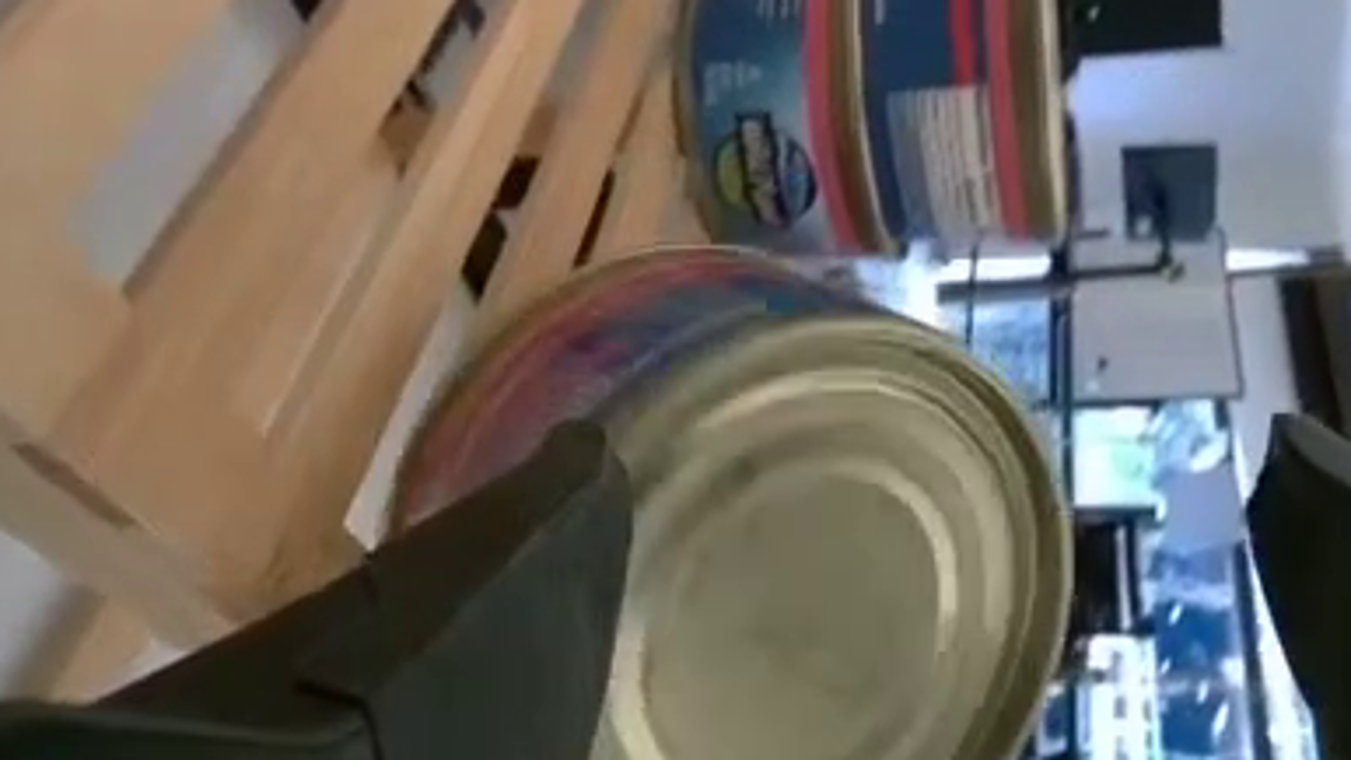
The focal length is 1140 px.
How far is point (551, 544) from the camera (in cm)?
8.2
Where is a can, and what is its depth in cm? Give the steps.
Pixel: (873, 61)
Edge pixels: (682, 95), (1059, 69)
Size in pixels = sqrt((1059 - 682)**2 + (95 - 69)**2) = 378 px
True size ~ 8.4 cm
Depth = focal length * true size / size in pixels = 1140 * 8.4 / 378 = 25.3 cm
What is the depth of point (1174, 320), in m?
4.008
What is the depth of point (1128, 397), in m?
3.976
